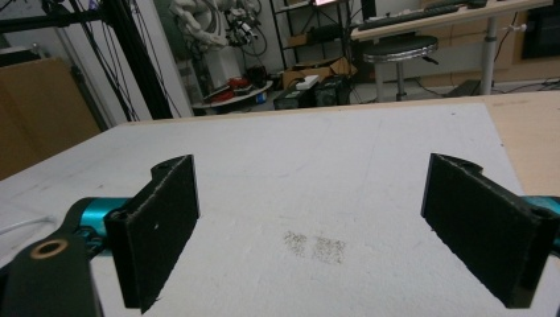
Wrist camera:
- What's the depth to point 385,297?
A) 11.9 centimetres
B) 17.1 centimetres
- B
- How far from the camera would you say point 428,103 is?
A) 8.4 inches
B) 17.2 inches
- B
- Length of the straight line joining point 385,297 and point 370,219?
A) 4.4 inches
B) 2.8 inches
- B
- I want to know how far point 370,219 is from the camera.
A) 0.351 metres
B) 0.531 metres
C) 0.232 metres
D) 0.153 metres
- C
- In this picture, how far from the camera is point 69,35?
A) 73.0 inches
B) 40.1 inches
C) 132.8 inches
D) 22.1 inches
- A
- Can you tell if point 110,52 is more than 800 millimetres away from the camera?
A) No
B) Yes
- B
